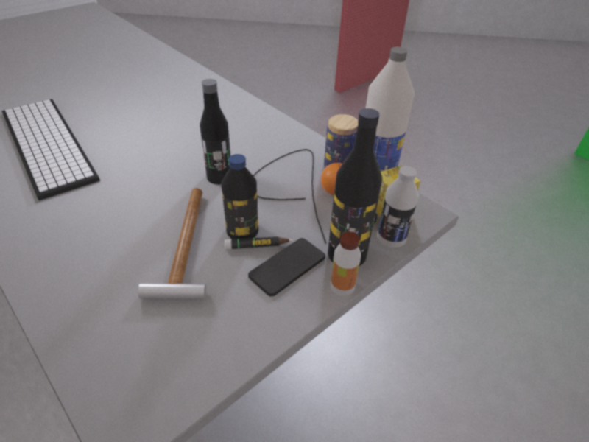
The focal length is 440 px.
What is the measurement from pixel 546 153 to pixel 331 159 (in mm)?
1936

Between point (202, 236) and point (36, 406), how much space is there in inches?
36.06

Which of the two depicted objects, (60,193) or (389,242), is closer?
(389,242)

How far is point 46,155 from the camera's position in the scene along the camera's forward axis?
1028 millimetres

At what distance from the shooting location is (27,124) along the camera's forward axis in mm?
1126

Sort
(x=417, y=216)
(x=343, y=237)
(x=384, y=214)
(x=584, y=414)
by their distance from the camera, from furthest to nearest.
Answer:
(x=584, y=414), (x=417, y=216), (x=384, y=214), (x=343, y=237)

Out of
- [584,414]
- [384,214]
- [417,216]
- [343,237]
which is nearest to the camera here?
[343,237]

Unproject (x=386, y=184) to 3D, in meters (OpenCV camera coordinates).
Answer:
(0.183, -0.073, 0.871)

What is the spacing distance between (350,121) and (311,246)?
1.029ft

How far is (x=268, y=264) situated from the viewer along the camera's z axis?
0.807 meters

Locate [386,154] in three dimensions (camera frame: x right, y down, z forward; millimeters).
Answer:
(187, -136, 893)

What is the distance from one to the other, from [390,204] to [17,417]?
1270 millimetres

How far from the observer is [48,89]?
4.278 ft

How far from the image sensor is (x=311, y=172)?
1.033 m

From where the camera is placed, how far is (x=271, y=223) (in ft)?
2.955

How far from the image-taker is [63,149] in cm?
104.8

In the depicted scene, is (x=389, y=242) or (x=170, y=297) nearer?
(x=170, y=297)

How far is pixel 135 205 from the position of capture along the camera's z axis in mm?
932

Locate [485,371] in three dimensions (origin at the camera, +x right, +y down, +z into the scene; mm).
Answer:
(631, 497, 1443)

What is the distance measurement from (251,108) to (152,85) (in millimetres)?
339

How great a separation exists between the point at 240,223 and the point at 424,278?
1117 mm

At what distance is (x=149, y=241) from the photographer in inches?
33.63

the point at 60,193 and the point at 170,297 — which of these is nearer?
the point at 170,297
